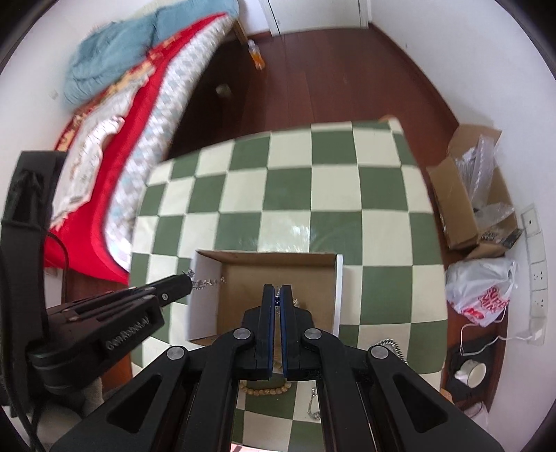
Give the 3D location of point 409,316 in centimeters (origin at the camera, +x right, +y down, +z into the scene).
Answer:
(18.0, 10.8, 23.6)

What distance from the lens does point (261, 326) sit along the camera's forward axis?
0.085 m

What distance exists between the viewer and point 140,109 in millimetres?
511

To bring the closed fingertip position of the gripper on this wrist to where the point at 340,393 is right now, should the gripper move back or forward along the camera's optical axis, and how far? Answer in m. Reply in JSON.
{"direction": "back", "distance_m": 0.083}

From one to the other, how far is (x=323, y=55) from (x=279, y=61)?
1.044ft

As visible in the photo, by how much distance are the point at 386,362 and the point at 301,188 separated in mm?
294

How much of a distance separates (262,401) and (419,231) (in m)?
0.340

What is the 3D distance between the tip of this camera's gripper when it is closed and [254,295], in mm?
178

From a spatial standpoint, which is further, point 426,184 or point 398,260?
point 426,184

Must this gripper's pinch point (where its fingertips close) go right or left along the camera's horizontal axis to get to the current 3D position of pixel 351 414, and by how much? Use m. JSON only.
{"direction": "right", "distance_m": 0.018}

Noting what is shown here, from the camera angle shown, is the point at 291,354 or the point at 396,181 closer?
the point at 291,354

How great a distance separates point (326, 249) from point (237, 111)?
109.4 centimetres

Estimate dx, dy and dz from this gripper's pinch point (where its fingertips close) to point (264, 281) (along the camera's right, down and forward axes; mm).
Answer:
(-17, 26, 170)

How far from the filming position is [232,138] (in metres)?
0.993

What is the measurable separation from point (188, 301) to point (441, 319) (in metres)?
0.347

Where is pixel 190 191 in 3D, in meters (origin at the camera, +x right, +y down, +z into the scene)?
(-0.165, -0.086, 0.383)

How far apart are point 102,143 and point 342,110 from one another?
102.3cm

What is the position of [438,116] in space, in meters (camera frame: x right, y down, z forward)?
(0.858, -0.636, 0.758)

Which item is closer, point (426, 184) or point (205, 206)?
point (205, 206)

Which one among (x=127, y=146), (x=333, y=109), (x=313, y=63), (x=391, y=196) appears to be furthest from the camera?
(x=313, y=63)

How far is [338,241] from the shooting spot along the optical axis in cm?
29.0

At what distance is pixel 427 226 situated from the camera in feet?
0.852

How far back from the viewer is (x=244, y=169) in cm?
36.4

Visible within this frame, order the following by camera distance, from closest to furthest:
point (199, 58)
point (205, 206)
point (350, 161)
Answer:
1. point (350, 161)
2. point (205, 206)
3. point (199, 58)

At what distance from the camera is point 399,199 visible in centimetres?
28.2

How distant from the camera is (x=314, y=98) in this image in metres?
0.949

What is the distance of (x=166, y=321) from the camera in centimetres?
32.2
